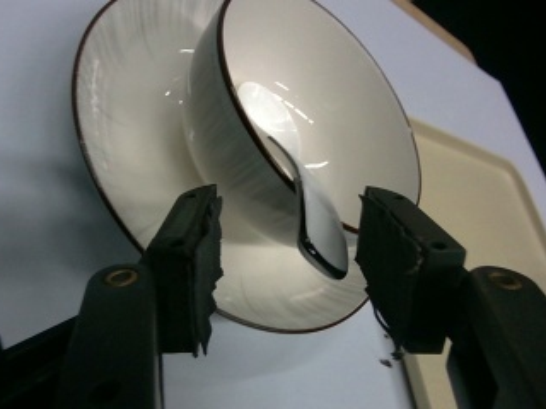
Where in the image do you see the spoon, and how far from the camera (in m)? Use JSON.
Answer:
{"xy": [304, 205], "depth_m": 0.102}

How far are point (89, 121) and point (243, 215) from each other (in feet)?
0.212

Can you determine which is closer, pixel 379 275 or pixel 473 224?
pixel 379 275

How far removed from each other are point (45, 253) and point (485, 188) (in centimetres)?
45.6

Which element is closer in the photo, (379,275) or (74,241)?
(379,275)

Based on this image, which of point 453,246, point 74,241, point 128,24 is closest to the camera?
point 453,246

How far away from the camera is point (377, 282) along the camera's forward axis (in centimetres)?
9.5

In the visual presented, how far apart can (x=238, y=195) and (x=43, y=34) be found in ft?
0.387

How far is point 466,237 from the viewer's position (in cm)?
35.7

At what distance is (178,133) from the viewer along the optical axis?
176mm

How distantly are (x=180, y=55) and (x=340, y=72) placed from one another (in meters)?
0.082

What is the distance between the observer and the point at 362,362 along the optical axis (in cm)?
20.7

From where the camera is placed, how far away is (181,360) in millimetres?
143

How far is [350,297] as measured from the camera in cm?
17.9

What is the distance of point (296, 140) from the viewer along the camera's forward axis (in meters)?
0.194

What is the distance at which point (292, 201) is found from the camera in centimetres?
11.4

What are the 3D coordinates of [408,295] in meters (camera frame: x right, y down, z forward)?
(0.029, 0.019, 0.080)

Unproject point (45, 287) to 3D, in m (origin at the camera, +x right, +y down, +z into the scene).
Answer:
(-0.078, 0.028, 0.123)
